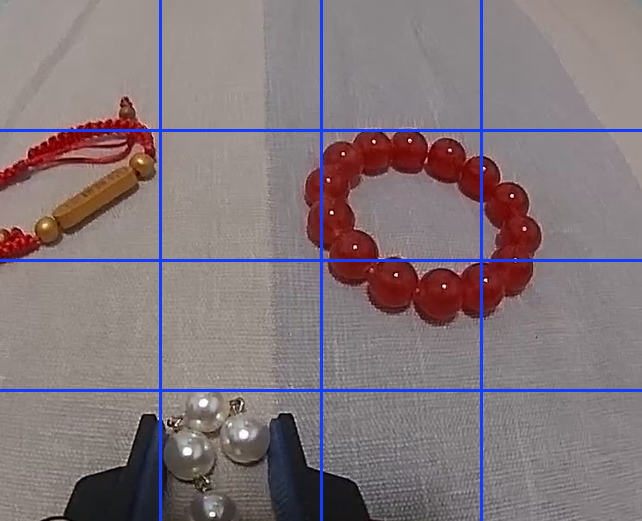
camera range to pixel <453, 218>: 0.171 m
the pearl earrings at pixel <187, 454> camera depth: 0.114 m
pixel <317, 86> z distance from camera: 0.205 m
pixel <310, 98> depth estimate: 0.199 m
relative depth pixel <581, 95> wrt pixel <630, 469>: 0.100 m
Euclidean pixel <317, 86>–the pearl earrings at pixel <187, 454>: 0.147 m
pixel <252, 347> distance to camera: 0.137 m
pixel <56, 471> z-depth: 0.111 m
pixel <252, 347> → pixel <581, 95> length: 0.199 m
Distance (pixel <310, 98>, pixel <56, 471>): 0.154 m
